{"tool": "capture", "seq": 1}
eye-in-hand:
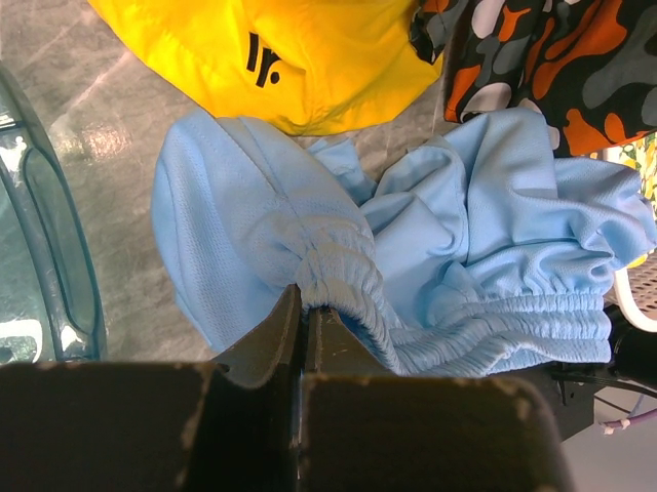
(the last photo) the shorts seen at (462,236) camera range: 27.3 cm
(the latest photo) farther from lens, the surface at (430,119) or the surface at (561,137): The surface at (430,119)
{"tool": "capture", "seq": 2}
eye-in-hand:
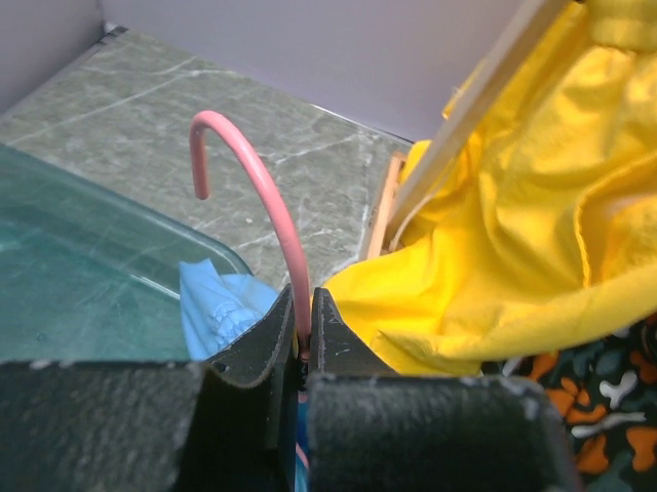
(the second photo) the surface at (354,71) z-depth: 63.1 cm
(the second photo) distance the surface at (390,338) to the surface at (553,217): 17.4 cm
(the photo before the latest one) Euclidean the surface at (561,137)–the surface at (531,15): 10.2 cm
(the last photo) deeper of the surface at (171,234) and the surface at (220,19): The surface at (220,19)
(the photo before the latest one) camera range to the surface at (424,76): 29.3 cm
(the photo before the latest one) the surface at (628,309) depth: 32.2 cm
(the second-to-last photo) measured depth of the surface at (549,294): 25.3 cm
